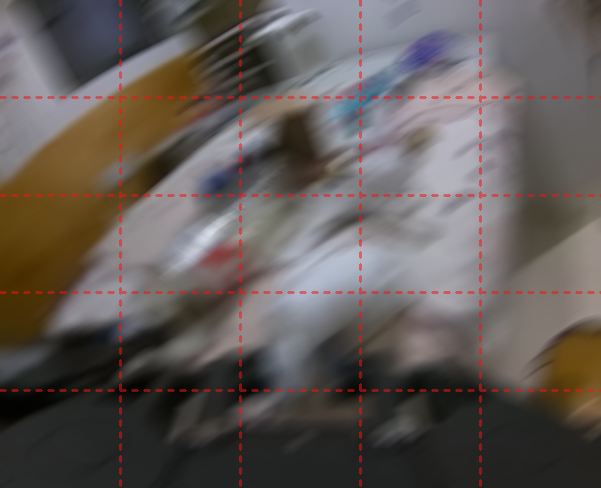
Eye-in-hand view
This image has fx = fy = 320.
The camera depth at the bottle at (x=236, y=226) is 28.9cm.
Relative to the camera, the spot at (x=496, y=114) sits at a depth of 34.9cm.
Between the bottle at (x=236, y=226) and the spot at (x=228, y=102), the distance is 111.6cm.
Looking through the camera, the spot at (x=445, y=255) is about 20.9cm away.
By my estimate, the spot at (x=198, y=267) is 24.9cm from the camera.
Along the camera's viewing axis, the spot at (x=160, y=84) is 124.6cm out.
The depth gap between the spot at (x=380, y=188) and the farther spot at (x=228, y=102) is 96.2cm.
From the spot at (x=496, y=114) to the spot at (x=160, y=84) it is 140.8cm.
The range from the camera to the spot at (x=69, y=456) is 3.7cm.
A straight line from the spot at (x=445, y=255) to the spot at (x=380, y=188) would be 7.8cm long.
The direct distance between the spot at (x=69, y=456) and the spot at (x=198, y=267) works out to 21.8cm.
